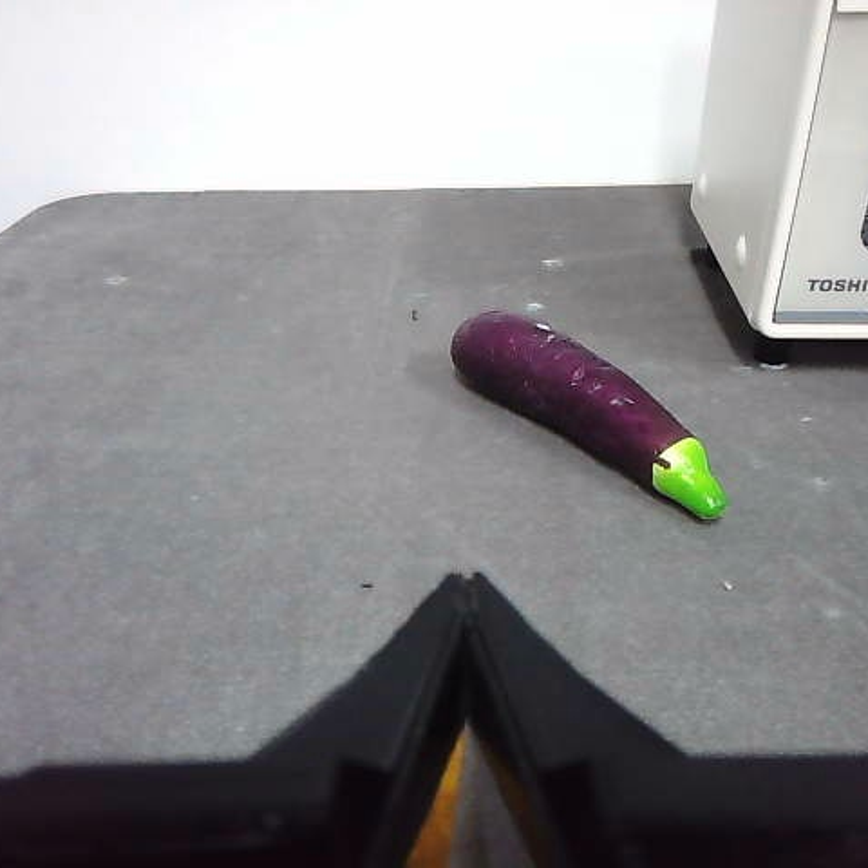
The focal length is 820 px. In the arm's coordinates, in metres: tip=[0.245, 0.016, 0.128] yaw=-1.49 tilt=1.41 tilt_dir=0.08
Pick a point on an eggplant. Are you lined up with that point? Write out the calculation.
Eggplant: pixel (586, 407)
Where the gripper would land if it went straight down: below the image
Error right in the image ≈ 0.051 m
Error up in the image ≈ 0.226 m
Image right, in the arm's axes = (cos(yaw), sin(yaw)) = (cos(-1.49), sin(-1.49)) = (0.081, -0.997)
Image up, in the arm's axes = (-sin(yaw), cos(yaw)) = (0.997, 0.081)
Move = error right × image right + error up × image up = 0.051 × (0.081, -0.997) + 0.226 × (0.997, 0.081) = (0.229, -0.033) m
Target = tip + move = (0.245, 0.016) + (0.229, -0.033) = (0.474, -0.017) m
Length of the move = √(0.229² + (-0.033)²) = 0.231 m
Lined up (within 0.02 m)? 0.231 ≥ 0.02, so no
